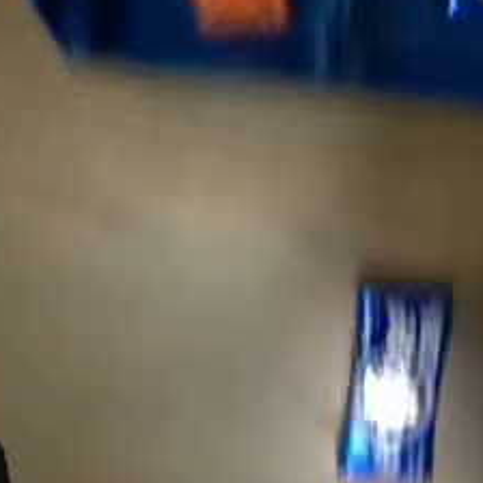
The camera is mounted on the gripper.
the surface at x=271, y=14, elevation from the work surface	3.1 cm
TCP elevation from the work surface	19.7 cm
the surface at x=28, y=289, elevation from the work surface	0.0 cm
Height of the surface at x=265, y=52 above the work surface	2.7 cm
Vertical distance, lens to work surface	29.5 cm
